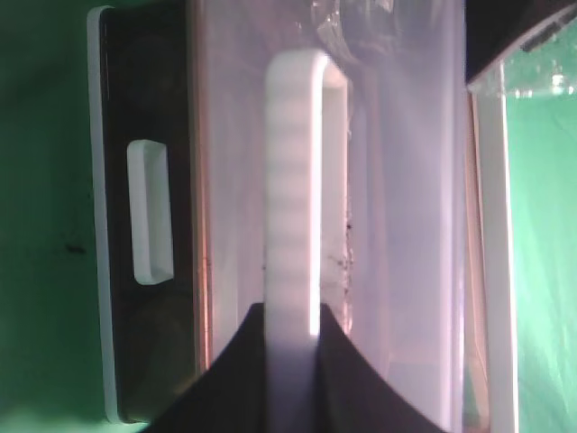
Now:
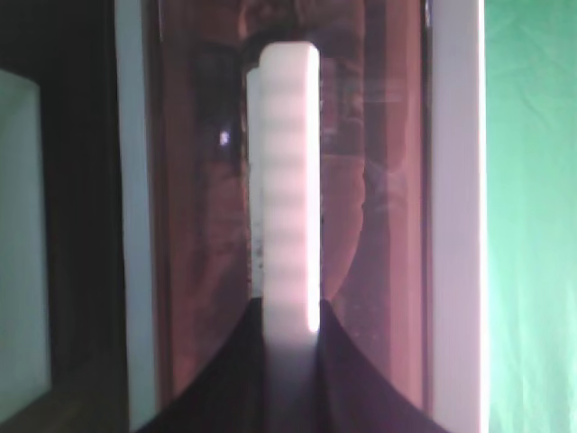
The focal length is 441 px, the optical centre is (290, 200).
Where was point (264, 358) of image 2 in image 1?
on the gripper
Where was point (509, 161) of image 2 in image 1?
[550, 171]
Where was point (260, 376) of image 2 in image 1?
on the gripper
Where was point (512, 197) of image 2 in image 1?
[553, 196]
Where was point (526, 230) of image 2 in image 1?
[565, 220]
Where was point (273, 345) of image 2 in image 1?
moved
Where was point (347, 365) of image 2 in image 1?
on the gripper
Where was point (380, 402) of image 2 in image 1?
on the gripper
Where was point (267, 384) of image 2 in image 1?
on the gripper
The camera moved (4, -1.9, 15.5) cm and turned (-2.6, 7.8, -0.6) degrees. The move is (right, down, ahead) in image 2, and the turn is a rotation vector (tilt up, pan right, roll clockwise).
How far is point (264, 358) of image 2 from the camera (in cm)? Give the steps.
Same point in image 1: it moves with the camera, so can't triangulate
Depth ≈ 9.0 cm
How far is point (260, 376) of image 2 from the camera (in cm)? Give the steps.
Same point in image 1: it moves with the camera, so can't triangulate
Depth ≈ 8.4 cm
